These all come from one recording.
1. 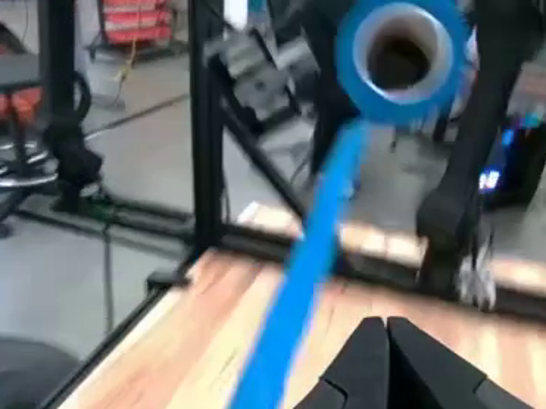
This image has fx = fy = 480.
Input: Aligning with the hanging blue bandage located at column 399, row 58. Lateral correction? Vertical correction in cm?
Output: right 1.5 centimetres and up 6.6 centimetres
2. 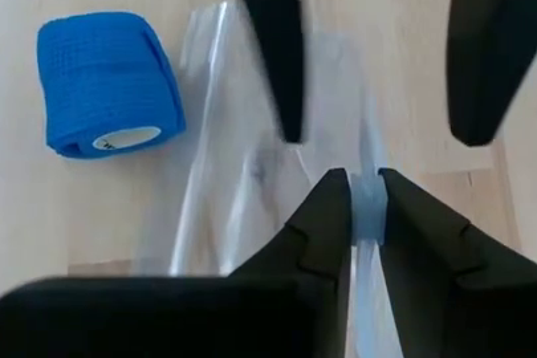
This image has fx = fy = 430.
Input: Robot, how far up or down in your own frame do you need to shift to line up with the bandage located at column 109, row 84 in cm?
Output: up 0.9 centimetres
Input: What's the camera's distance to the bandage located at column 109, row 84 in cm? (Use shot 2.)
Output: about 17.3 centimetres
